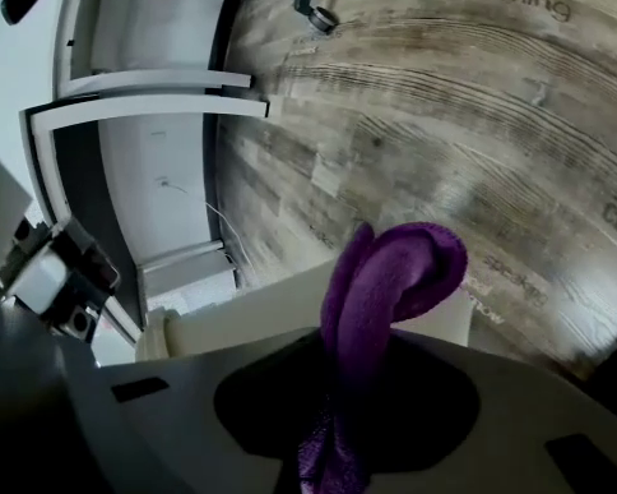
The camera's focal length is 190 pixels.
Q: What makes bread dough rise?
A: Yeast
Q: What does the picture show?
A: A gripper holds a purple cloth above a wood-look surface with printed words, with a pale room and white frames in the background.
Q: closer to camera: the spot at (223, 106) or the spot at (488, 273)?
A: The spot at (488, 273).
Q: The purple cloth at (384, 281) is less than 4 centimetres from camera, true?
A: No.
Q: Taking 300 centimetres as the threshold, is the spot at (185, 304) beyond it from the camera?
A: No.
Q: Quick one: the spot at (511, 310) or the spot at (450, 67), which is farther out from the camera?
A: The spot at (511, 310).
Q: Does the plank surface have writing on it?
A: Yes, there are words printed on the planks.
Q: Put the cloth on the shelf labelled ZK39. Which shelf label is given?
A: ZK39
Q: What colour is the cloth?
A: Purple
